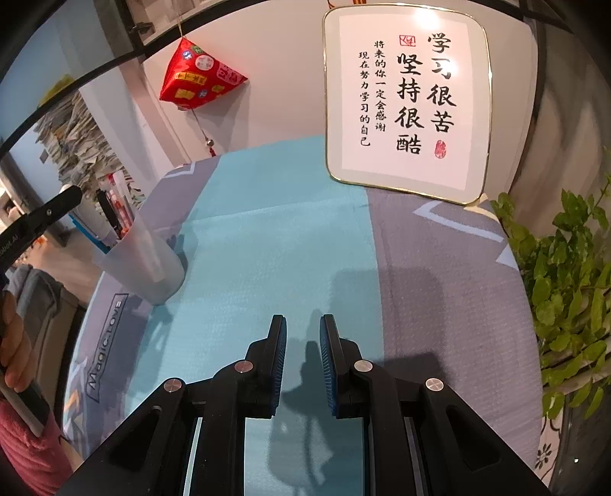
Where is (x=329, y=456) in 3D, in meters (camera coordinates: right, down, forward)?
(0.019, 0.139, 0.123)

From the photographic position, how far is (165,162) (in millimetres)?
606

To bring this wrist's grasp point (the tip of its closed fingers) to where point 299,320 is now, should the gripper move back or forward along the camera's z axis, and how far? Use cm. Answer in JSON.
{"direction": "forward", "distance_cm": 6.3}

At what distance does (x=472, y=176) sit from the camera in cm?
19.6

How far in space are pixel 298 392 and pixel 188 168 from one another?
464 mm

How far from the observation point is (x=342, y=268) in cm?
21.2

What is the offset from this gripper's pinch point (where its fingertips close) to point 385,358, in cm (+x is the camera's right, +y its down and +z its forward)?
(6.0, 3.7, 2.9)

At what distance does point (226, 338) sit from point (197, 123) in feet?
2.09

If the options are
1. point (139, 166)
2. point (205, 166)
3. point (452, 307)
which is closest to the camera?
point (452, 307)

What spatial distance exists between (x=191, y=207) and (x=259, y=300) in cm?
21.3

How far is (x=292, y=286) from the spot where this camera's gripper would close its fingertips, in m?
0.09

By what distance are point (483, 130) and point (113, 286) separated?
0.53 m

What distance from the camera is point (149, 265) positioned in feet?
0.66

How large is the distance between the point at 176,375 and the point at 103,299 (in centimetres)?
21.4

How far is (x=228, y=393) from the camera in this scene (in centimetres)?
6.4

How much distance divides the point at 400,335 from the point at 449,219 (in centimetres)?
13.9

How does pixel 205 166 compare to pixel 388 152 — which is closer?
pixel 388 152

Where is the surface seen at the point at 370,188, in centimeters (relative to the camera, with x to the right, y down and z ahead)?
(8.0, -8.7, 26.5)

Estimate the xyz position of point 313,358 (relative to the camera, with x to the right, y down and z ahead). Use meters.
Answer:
(0.008, 0.076, 0.172)

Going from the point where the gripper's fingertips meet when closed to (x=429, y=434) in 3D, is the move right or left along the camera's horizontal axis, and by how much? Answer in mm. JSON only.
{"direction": "right", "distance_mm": 37}

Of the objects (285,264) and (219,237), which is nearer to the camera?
(285,264)

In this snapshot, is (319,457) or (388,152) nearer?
(319,457)

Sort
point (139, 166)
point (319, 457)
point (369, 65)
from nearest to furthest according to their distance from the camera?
point (319, 457) < point (369, 65) < point (139, 166)

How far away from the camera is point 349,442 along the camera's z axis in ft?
0.42

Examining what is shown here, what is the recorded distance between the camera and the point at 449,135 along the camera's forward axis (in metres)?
0.19

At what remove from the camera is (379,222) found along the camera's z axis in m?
0.23

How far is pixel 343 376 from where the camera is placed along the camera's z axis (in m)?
0.07
